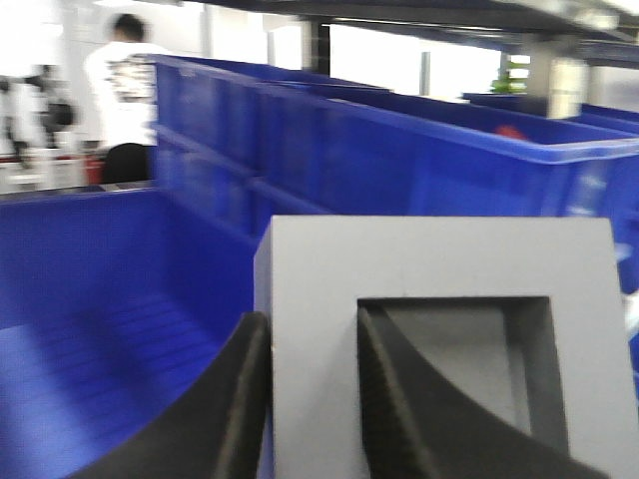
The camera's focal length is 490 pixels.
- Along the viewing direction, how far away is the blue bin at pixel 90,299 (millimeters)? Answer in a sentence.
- The z-distance from the camera to the blue bin at pixel 90,299 is 676 mm.
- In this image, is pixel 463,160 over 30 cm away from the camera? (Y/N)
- Y
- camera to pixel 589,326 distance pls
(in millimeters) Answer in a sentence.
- Relative to the camera, pixel 589,326 sits at a depth of 117 mm.
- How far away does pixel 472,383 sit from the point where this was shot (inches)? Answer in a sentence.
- Pixel 472,383 sits 5 in from the camera.
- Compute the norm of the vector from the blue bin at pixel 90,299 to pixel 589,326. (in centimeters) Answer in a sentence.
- The direct distance between the blue bin at pixel 90,299 and pixel 589,326 works out to 67 cm.
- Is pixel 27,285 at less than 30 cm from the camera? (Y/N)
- N
